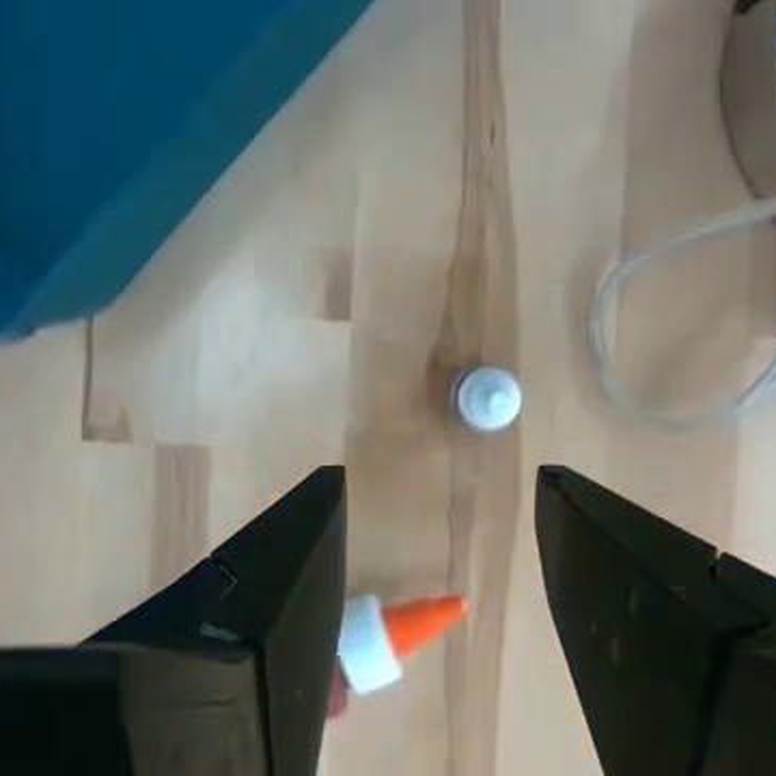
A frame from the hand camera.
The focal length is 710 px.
- Compute the distance from the fingertips to the white cap at column 486, row 391. A rough figure will do. Tell me briefly.
- 9 cm, roughly.
